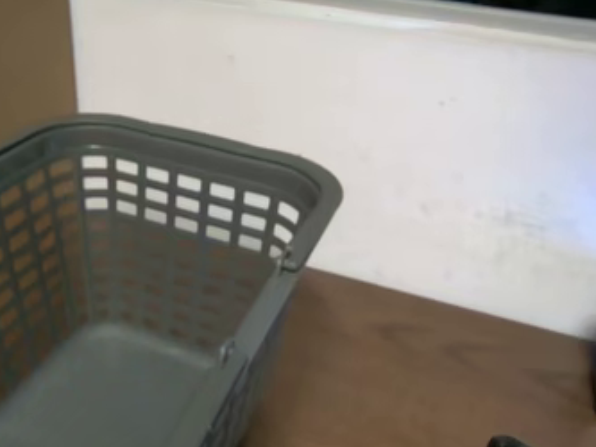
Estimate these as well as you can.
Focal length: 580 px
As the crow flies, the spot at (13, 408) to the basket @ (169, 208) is 25.6 centimeters.
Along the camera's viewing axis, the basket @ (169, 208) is 57.4 centimeters out.
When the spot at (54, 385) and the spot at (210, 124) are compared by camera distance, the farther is the spot at (210, 124).
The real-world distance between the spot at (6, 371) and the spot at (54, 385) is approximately 6.2 centimeters.
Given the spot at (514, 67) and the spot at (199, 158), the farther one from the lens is the spot at (514, 67).
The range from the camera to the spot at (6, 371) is 53.1 centimeters.
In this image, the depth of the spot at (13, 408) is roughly 53.6 centimeters.
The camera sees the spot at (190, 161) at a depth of 54.4 centimeters.
